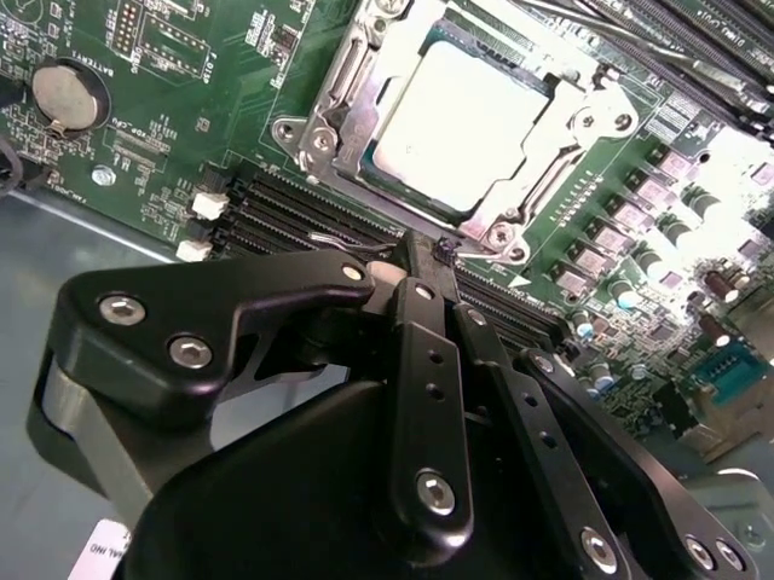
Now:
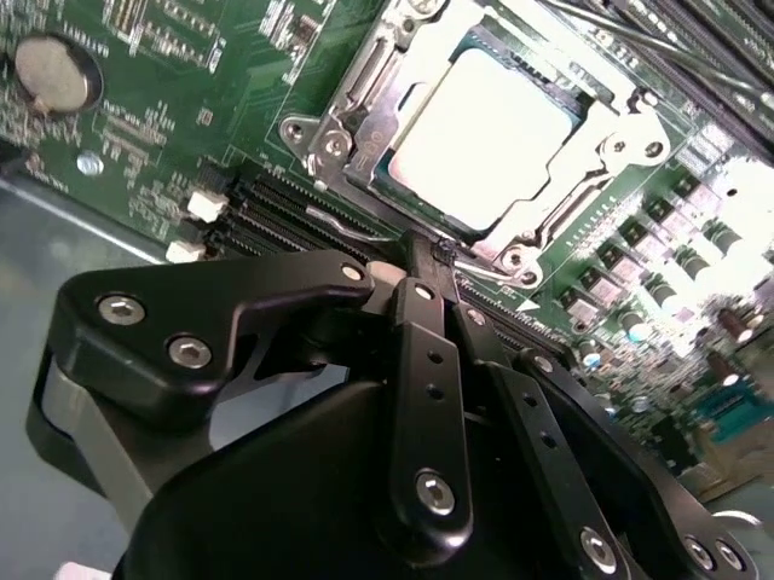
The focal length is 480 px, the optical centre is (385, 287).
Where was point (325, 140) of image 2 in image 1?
[313, 137]
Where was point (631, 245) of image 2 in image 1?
[611, 215]
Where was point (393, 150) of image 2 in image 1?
[376, 141]
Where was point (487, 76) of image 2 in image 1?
[456, 66]
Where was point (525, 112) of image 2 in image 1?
[495, 96]
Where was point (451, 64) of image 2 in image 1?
[421, 57]
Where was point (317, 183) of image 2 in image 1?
[309, 177]
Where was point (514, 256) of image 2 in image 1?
[500, 234]
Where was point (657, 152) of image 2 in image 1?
[627, 125]
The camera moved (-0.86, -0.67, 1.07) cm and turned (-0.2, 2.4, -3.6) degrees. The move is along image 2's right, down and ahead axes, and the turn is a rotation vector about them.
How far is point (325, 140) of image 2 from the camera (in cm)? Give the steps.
Same point in image 1: (313, 137)
Lens distortion: small
Without the rotation = (313, 137) rotated by (0.2, -2.4, 3.6) degrees = (302, 129)
Shift in x = 302 - 325 = -23 px
Pixels from centre = 302 - 385 = -83 px
Depth = (focal length · move right - pixels from centre · move ahead) / shift = (480 · (-0.86) - (-83) · 1.07) / (-23) = (-412.8 - (-88.81)) / (-23) = -323.99 / (-23) = 14.1 cm
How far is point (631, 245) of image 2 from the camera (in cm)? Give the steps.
Same point in image 1: (611, 215)
Lens distortion: small
Without the rotation = (611, 215) rotated by (0.2, -2.4, 3.6) degrees = (591, 228)
Shift in x = 591 - 631 = -40 px
Pixels from centre = 591 - 385 = 206 px
Depth = (focal length · move right - pixels from centre · move ahead) / shift = (480 · (-0.86) - 206 · 1.07) / (-40) = (-412.8 - 220.42) / (-40) = -633.22 / (-40) = 15.8 cm
